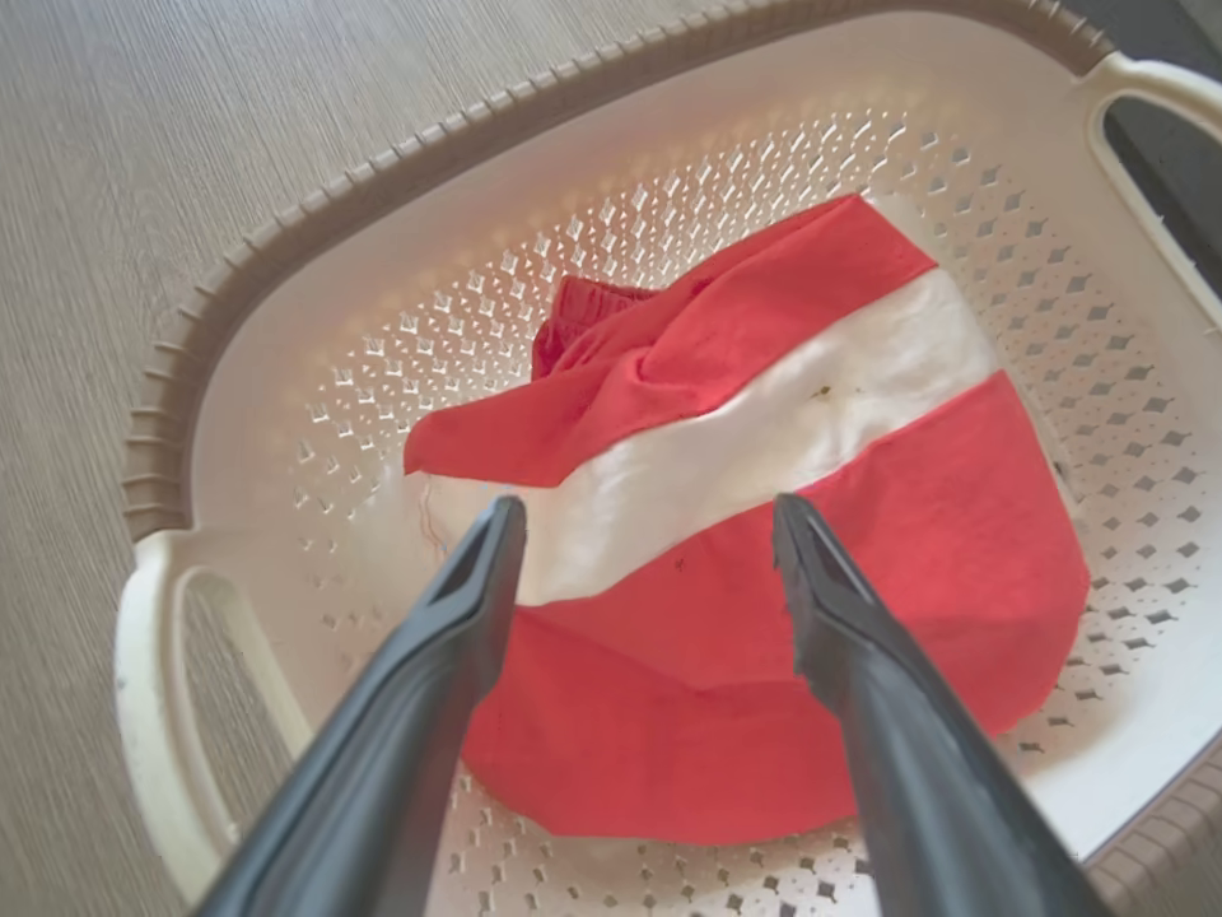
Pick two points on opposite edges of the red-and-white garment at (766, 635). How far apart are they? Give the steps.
True size ≈ 16.5 cm
Endpoints: (665, 291), (822, 823)
Size in pixels = √((822 − 665)² + (823 − 291)²) = 555 px
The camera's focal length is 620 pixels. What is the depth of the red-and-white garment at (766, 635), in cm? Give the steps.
Depth = focal length × true size / size in pixels = 620 × 16.5 / 555 = 18.4 cm
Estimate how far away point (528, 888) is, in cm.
17.7
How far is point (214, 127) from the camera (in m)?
0.32
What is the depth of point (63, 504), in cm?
27.7
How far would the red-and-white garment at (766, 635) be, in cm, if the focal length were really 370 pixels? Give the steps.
Depth = focal length × true size / size in pixels = 370 × 16.5 / 555 = 11.0 cm
